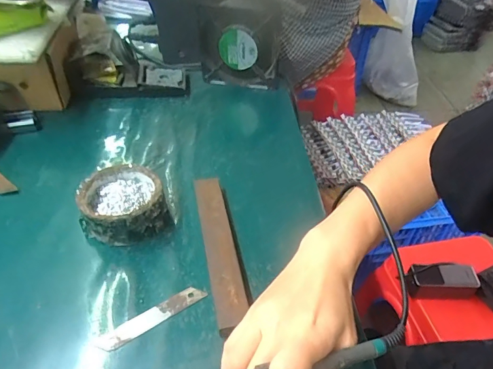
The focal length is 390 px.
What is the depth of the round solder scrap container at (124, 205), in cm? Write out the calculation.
Edges: (76, 206), (168, 206)
Actual size ≈ 9.7 cm
Size in pixels = 168 - 76 = 92 px
Depth = focal length × actual size / size in pixels = 390 × 9.7 / 92 = 41.1 cm
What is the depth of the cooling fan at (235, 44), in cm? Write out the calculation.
Edges: (228, 0), (228, 83)
Actual size ≈ 12.8 cm
Size in pixels = 83 - 0 = 83 px
Depth = focal length × actual size / size in pixels = 390 × 12.8 / 83 = 60.1 cm
